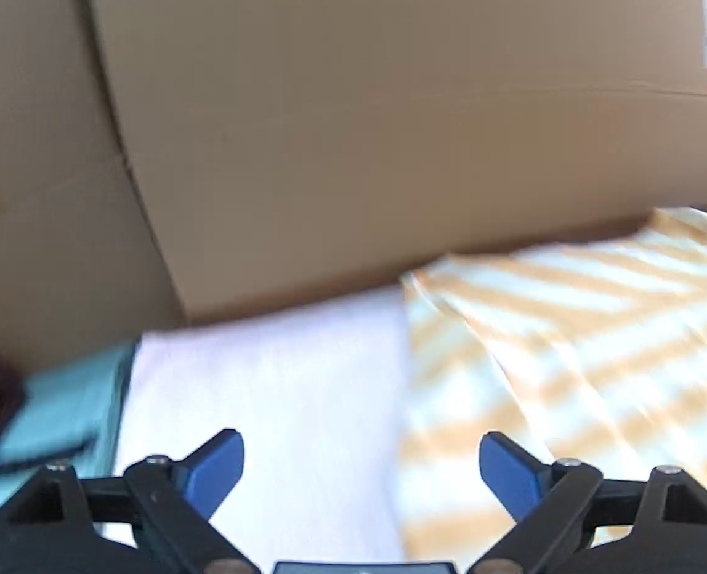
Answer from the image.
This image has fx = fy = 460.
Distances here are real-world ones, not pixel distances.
The point at (392, 537) and the point at (677, 37) sit about 468mm from each other.
Weighing the point at (434, 254) against the point at (392, 537) for camera distance, the nearer is the point at (392, 537).
The real-world distance between the point at (514, 486) and the point at (257, 177) is approximately 269mm.
Between the point at (677, 37) and the point at (514, 486), the one lying at greater depth is the point at (677, 37).
The point at (680, 148) and the point at (15, 334) are 684mm apart.
Relative to the camera, the point at (680, 148) sits at a depth of 366mm.
The depth at the point at (257, 177) is 317mm.
